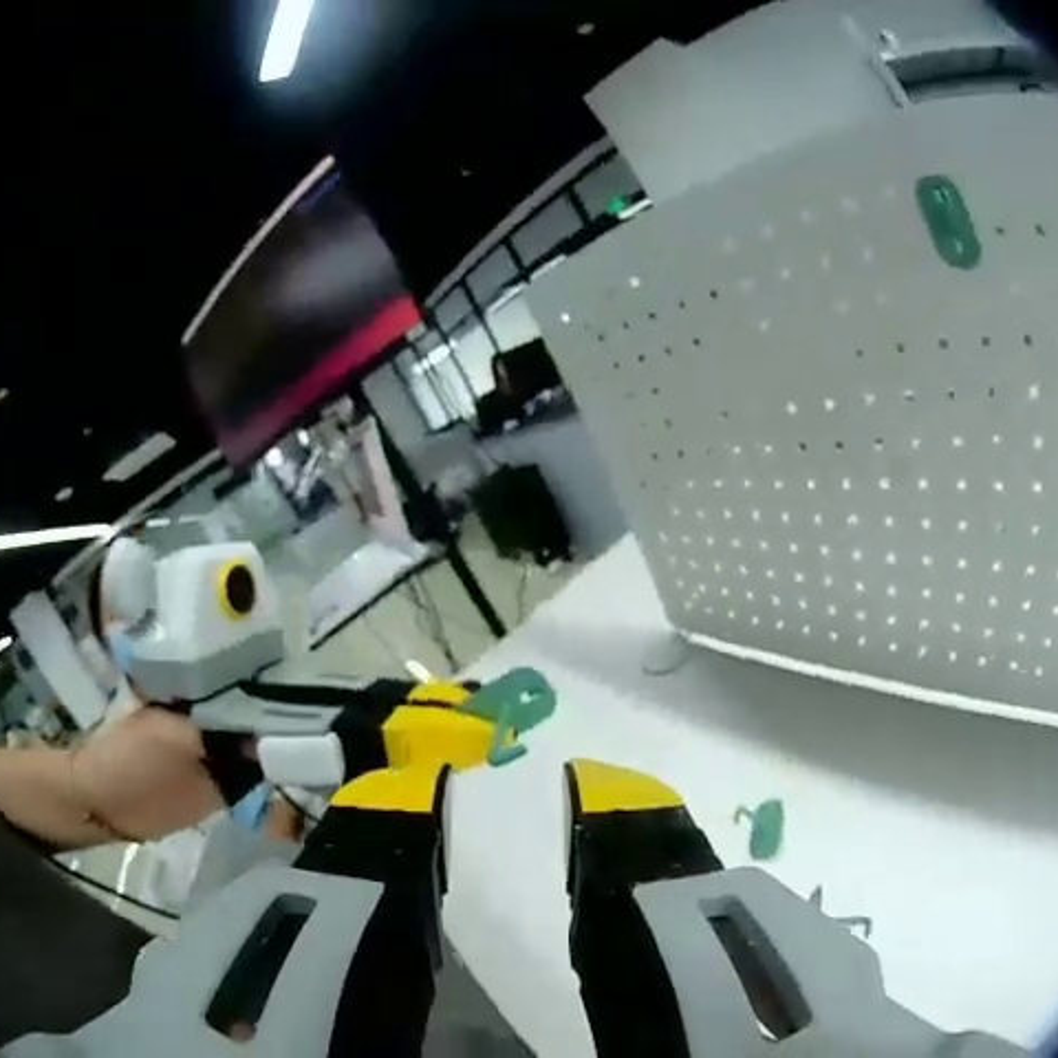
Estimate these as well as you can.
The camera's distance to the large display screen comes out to 61 cm.
